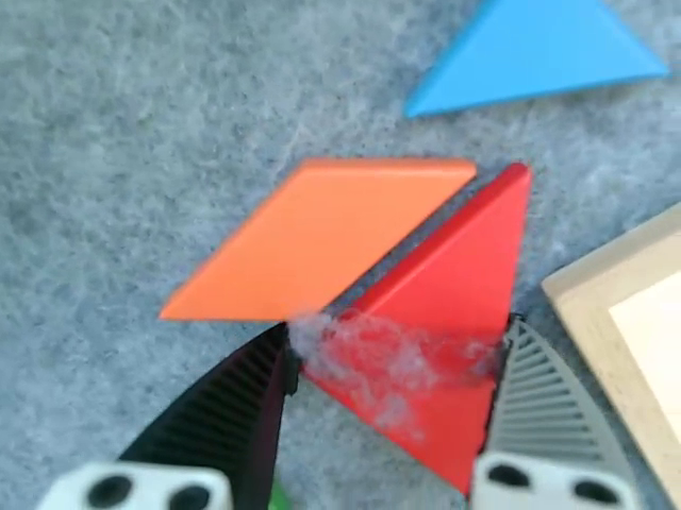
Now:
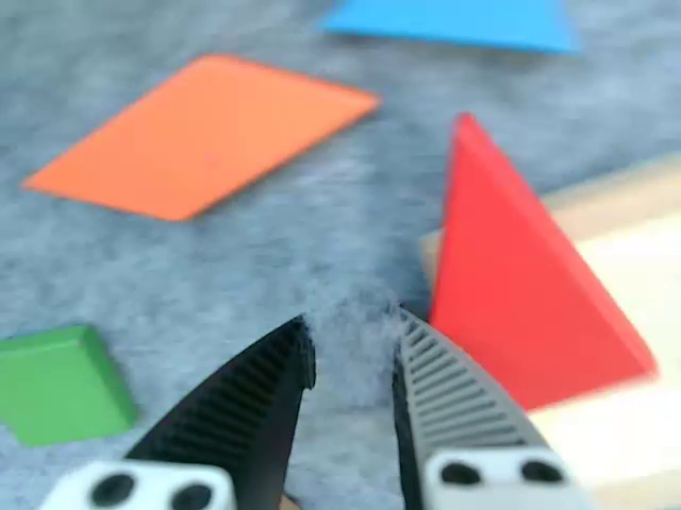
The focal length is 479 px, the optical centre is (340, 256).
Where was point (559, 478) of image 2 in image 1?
on the gripper
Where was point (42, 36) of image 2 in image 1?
[148, 179]
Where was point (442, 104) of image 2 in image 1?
[533, 153]
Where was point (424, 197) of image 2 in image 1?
[529, 242]
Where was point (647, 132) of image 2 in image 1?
out of view
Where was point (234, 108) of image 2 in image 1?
[339, 208]
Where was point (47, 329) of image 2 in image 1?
hidden
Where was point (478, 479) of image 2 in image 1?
on the gripper
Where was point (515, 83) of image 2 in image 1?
[604, 116]
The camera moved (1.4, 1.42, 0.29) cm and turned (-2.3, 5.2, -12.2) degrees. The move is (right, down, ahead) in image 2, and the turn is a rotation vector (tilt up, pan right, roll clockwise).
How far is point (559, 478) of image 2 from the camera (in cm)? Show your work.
Match in image 1: it moves with the camera, so can't triangulate
Depth ≈ 7.4 cm
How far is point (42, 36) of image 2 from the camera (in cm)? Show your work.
Match in image 1: (148, 179)
Lens distortion: small
Corrected for the turn = (148, 179) rotated by (2.3, -5.2, 12.2) degrees = (118, 110)
Parallax in x = 118 − 42 = 76 px
Pixels from centre = 118 − 340 = -222 px
Depth = (focal length × move right − pixels from centre × move ahead) / parallax = (479 × 1.4 − (-222) × 0.29) / 76 = (670.6 − (-64.38)) / 76 = 734.98 / 76 = 9.7 cm
